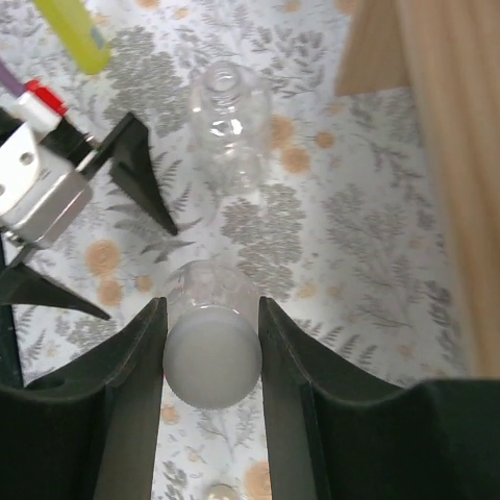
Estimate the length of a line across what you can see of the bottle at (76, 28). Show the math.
True size ≈ 3.9 cm
Edges: (61, 39), (90, 19)
Size in the image = sqrt((90 - 61)^2 + (39 - 19)^2) = 35 px
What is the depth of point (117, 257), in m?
0.455
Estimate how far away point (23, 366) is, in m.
0.449
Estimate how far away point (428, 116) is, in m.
0.223
